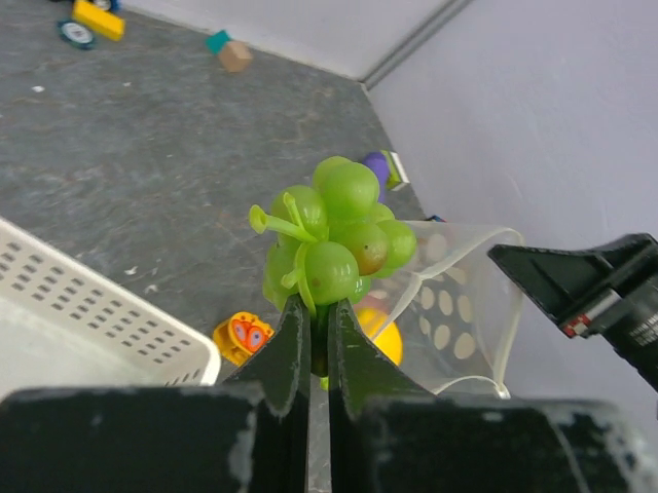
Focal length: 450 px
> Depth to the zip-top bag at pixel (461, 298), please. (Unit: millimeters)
463 millimeters
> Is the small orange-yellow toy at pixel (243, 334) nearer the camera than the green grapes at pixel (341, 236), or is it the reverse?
the green grapes
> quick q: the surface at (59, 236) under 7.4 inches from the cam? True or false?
false
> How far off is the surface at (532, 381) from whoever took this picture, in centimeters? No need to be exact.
81 centimeters
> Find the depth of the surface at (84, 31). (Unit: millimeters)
492 millimeters
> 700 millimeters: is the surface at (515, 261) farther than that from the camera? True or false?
false
